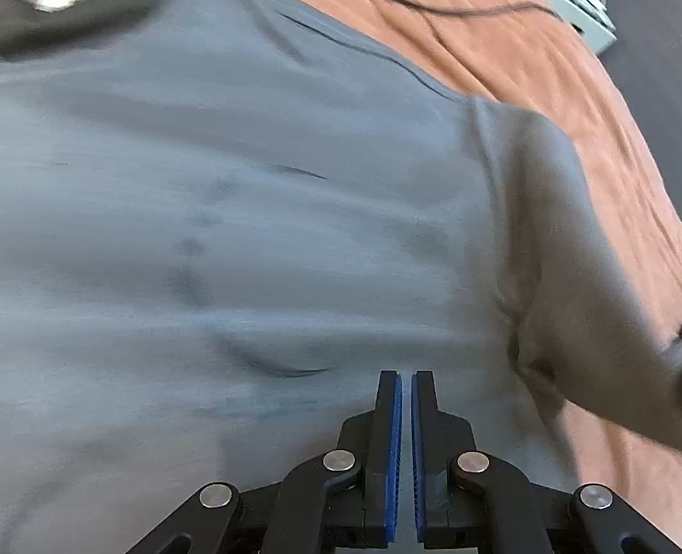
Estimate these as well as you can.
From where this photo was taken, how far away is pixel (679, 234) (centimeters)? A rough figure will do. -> Approx. 34 cm
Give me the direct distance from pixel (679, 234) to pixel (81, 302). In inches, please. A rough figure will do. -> Approx. 21 in
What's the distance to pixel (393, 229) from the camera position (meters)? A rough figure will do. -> Approx. 0.17 m
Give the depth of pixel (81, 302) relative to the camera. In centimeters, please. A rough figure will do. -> Approx. 12 cm
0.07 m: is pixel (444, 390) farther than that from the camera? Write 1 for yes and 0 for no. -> 1
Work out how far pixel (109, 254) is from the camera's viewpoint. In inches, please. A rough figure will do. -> Approx. 5 in
